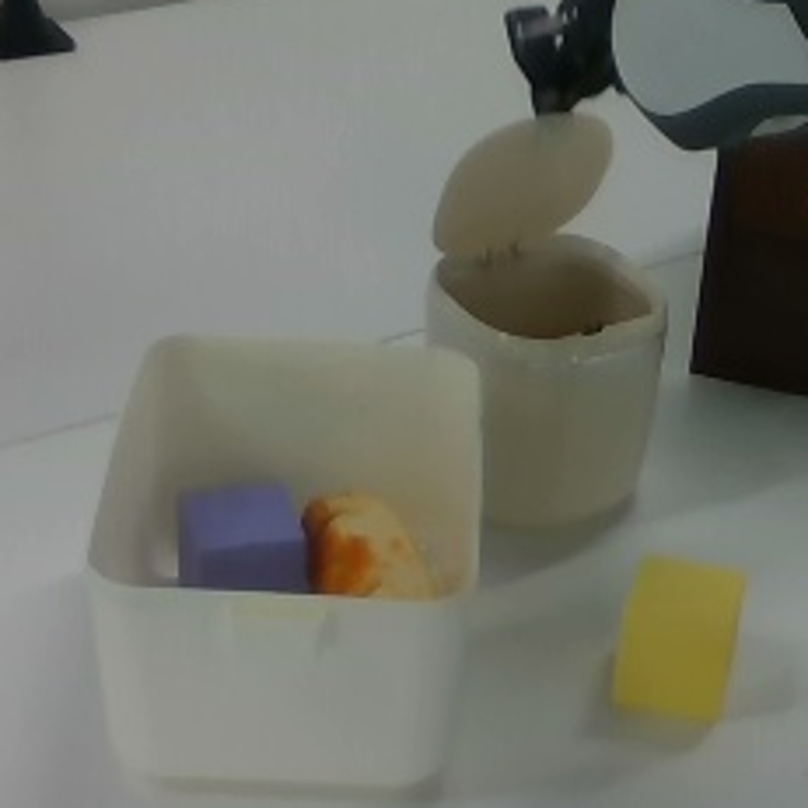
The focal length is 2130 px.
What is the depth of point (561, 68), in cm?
118.0
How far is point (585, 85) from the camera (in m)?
1.200
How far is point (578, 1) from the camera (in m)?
1.115
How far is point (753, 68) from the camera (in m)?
0.876
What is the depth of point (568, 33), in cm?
112.5
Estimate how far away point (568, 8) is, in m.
1.125
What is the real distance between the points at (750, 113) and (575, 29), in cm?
25.3
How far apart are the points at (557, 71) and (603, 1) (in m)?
0.089
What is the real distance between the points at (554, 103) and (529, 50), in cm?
8.5
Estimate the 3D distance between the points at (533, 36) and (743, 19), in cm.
27.6
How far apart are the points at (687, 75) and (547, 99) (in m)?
0.325
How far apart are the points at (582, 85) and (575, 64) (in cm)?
3.7
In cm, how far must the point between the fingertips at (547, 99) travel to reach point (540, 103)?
1.8
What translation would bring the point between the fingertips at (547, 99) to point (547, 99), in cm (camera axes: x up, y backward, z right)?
-0.3, 1.9, 0.1
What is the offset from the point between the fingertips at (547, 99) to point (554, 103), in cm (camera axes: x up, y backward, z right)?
-0.6, 2.2, 0.5
